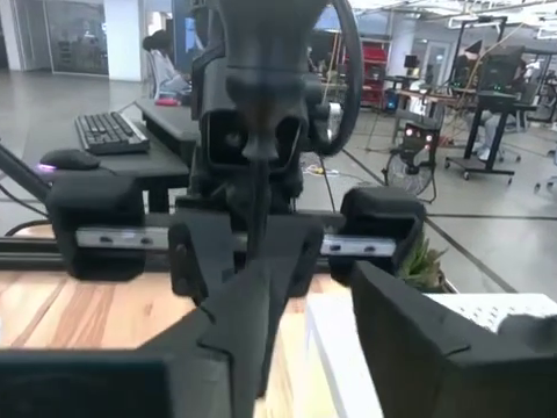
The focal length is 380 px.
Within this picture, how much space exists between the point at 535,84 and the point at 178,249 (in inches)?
227.00

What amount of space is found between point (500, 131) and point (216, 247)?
4.839 meters

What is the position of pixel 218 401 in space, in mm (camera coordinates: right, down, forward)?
(-9, 28, 54)

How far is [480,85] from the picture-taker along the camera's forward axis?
155.46 inches

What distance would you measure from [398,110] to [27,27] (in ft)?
15.773

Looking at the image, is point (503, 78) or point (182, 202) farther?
point (503, 78)

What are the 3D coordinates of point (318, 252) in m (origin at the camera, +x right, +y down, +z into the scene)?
(0.019, 0.021, 0.182)

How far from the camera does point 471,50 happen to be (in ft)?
14.562

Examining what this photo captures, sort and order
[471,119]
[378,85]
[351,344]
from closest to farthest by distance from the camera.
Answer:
[351,344] → [471,119] → [378,85]

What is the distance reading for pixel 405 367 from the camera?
0.071 metres

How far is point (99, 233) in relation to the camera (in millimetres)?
186

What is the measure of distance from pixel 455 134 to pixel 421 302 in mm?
5192

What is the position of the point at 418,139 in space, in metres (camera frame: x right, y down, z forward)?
(1.392, -0.688, 3.768)

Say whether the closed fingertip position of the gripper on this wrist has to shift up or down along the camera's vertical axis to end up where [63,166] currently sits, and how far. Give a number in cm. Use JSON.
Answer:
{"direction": "up", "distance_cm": 10.9}

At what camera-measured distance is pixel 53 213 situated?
0.584 feet

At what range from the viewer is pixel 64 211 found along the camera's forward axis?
0.583 feet

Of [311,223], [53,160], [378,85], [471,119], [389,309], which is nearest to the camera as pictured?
[389,309]

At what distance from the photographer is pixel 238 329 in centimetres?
6.8

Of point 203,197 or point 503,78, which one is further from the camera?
point 503,78

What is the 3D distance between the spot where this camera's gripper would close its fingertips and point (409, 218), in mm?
97

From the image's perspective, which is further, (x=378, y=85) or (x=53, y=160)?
(x=378, y=85)

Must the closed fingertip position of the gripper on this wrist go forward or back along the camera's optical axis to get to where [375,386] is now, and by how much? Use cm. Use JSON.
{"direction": "back", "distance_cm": 2.2}

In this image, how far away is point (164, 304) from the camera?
52.8 cm

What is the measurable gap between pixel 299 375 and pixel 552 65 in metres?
5.667

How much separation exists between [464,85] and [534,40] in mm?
1219

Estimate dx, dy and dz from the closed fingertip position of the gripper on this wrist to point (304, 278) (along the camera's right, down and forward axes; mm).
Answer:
(3, 14, 72)

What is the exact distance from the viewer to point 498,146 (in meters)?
4.277
